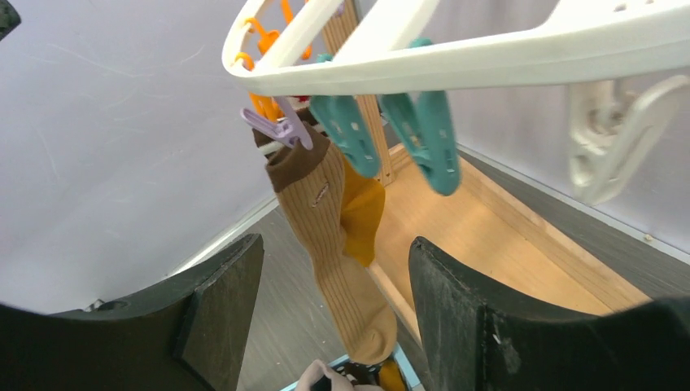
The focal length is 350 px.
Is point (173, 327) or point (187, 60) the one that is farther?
point (187, 60)

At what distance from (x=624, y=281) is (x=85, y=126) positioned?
2.491 feet

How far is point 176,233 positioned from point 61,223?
191 millimetres

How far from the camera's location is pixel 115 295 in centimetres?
70.8

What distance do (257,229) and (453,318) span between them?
0.633m

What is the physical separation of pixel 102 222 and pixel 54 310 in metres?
0.206

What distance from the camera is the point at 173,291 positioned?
86 millimetres

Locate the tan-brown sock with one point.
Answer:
(342,245)

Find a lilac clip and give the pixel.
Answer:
[281, 130]

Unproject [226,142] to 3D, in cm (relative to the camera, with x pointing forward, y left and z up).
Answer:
(67.7, 22.0, 11.1)

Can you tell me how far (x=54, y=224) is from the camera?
0.577 m

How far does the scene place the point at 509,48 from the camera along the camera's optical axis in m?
0.091

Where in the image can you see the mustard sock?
(364, 216)

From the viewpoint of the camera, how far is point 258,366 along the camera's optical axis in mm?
516

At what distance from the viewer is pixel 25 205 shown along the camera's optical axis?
54.0 cm

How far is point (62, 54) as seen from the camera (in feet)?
1.555

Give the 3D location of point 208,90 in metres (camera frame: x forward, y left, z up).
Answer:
(0.607, 0.229, 0.190)

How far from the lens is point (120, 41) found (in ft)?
1.649

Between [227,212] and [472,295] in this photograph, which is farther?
[227,212]

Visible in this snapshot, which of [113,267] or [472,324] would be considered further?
[113,267]
